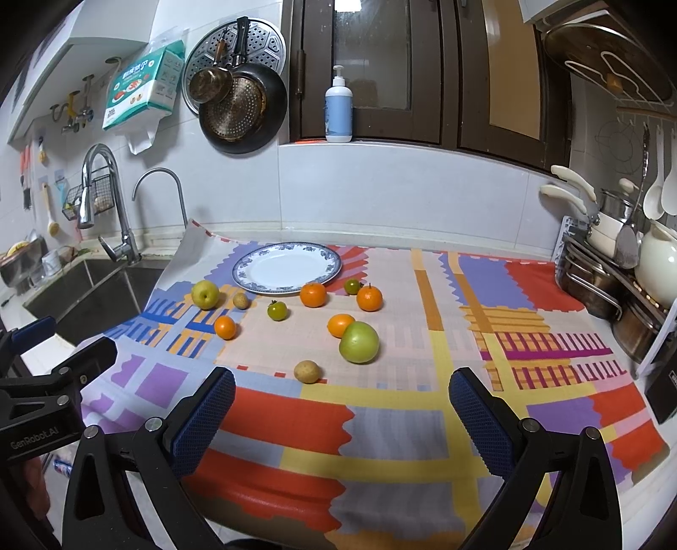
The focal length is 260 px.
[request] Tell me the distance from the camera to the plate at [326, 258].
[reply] 21.0 inches
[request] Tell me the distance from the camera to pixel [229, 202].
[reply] 22.8 inches
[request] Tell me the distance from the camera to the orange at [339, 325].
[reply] 13.1 inches
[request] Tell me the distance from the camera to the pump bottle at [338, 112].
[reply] 17.7 inches
